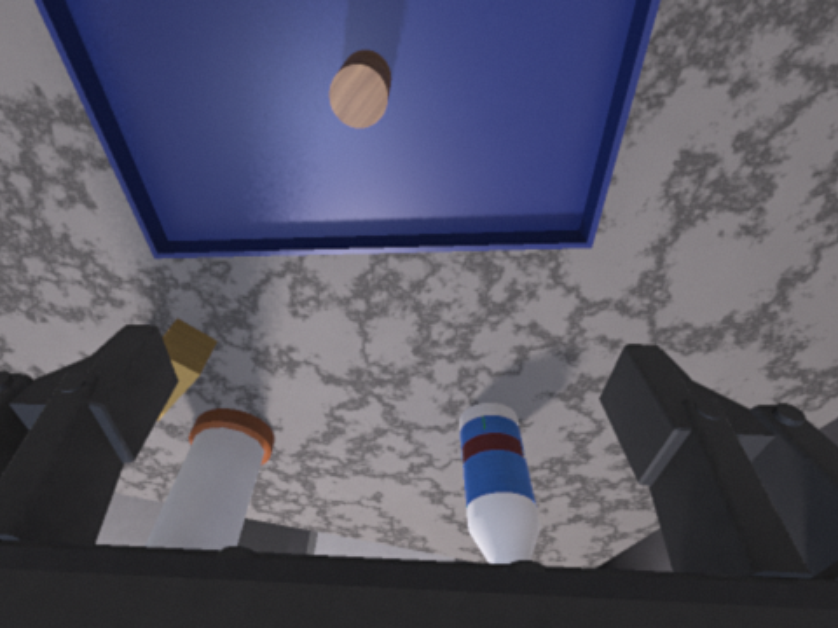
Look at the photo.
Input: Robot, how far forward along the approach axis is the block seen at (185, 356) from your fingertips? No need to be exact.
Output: 18cm in the pointing direction.
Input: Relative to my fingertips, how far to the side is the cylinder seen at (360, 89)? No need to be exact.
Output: My estimate is 2cm left.
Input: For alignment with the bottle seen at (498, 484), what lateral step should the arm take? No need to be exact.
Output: Probably 9cm right.
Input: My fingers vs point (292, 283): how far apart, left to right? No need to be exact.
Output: 8cm left or so.
